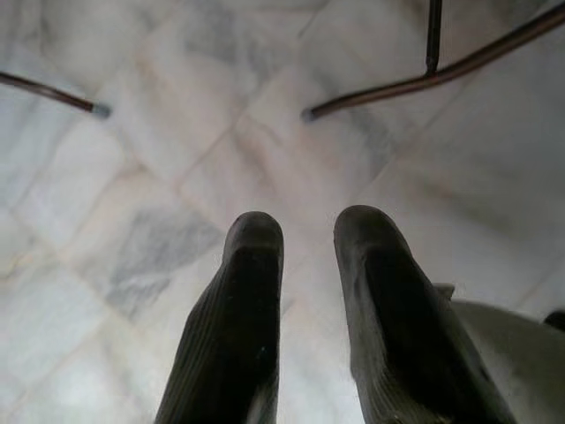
A straight line from the spot at (79, 349) to the tiled floor at pixel (132, 176) would be 344 mm long.
The spot at (55, 255) lies at roughly 717 mm from the camera.
In this image, the depth of the tiled floor at pixel (132, 176) is roughly 718 mm.
In this photo, of the spot at (93, 343) and the spot at (33, 33), the more distant one is the spot at (33, 33).
Relative to the camera, the spot at (154, 19) sits at a depth of 793 mm.
The spot at (245, 222) appears at a camera distance of 99 mm.
Measured from the camera, the spot at (79, 349) is 686 mm away.
